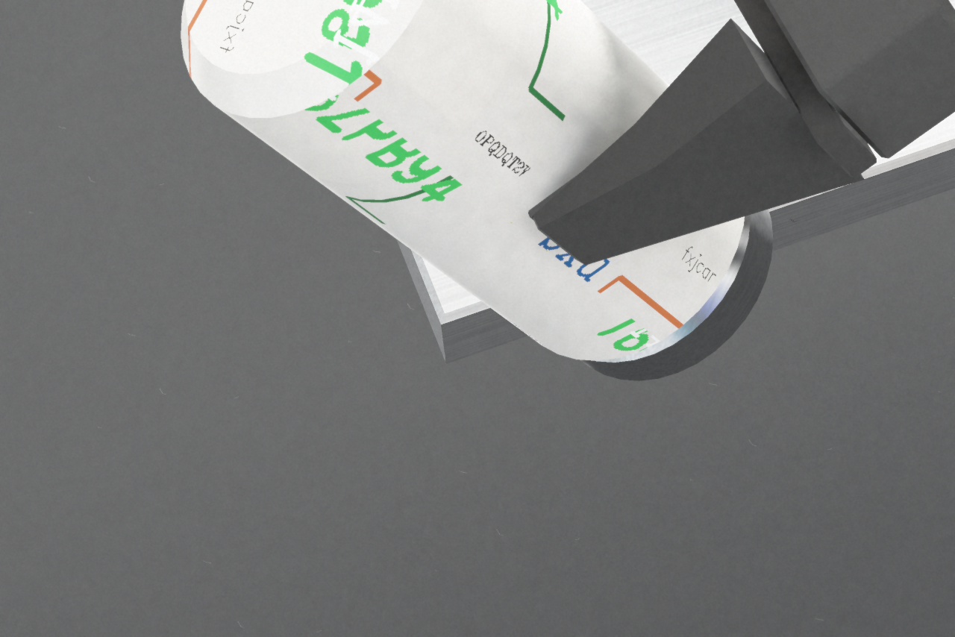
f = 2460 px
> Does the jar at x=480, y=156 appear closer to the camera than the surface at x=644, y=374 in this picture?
Yes
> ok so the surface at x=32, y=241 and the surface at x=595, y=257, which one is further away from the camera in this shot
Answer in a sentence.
The surface at x=32, y=241 is further.
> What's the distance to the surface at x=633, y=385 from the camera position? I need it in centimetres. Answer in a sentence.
I'd estimate 145.1 centimeters.
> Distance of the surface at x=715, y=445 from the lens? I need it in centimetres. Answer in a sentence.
That's 143.1 centimeters.
